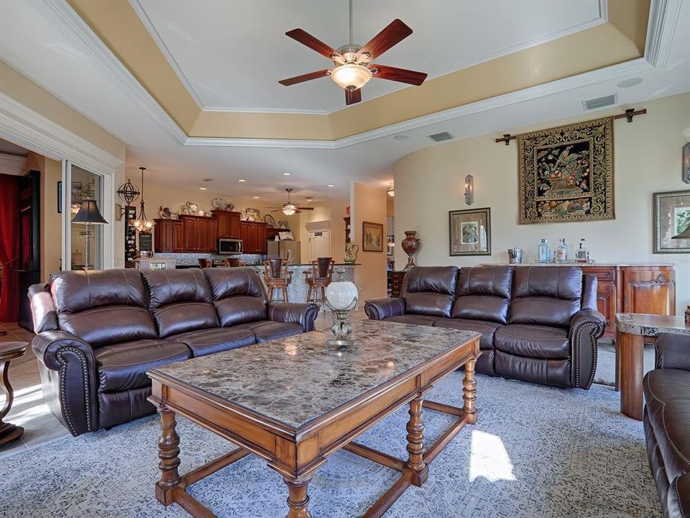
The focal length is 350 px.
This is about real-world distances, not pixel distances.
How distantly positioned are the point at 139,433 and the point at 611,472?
2.64 m

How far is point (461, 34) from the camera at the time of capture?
3689 millimetres

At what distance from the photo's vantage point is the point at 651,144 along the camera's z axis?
439 cm

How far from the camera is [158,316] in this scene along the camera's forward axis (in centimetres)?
297

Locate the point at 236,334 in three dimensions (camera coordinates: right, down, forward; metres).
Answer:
(-0.90, 0.62, 2.94)

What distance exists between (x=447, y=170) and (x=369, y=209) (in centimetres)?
313

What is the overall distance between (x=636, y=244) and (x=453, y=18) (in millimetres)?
3555

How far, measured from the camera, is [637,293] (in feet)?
13.4

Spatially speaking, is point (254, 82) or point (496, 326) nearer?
point (496, 326)

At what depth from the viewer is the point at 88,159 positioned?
4762mm

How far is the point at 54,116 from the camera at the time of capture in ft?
13.1

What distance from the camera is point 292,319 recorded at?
3473 mm

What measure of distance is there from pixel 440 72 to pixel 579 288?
2993mm

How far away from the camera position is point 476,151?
5.62m

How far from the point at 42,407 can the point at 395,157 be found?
233 inches

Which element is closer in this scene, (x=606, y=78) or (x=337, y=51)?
(x=337, y=51)

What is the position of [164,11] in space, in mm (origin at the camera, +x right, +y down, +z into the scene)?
(-1680, -2301, 3289)

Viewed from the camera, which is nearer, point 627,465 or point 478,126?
point 627,465

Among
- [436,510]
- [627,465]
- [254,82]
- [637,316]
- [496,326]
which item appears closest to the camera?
[436,510]

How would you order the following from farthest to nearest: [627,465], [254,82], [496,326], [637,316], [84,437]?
[254,82] → [496,326] → [637,316] → [84,437] → [627,465]

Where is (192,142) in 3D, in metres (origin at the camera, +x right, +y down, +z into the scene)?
(-2.44, -1.87, 5.66)

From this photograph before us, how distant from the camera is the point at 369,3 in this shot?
3.24 meters

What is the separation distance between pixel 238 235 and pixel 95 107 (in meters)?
6.56
